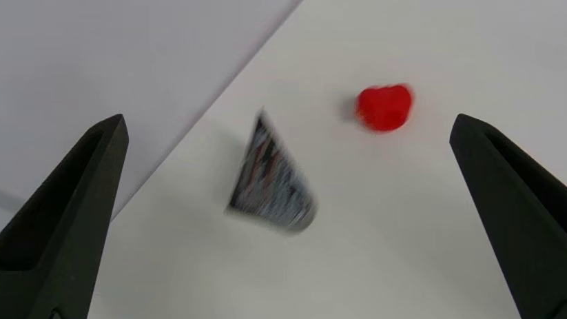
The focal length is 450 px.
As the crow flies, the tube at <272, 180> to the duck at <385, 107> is 13.8cm.
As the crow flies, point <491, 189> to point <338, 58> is 39.0cm.
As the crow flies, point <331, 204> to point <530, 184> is 32.1cm.
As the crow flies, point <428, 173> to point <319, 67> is 16.5cm.
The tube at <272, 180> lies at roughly 33.1cm from the camera.
